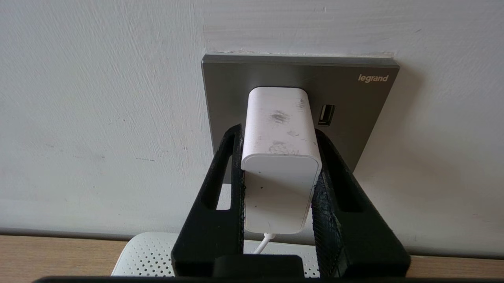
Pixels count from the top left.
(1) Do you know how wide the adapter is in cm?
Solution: 3.0 cm
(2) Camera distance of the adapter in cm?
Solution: 9.2 cm
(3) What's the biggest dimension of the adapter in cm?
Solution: 6.9 cm
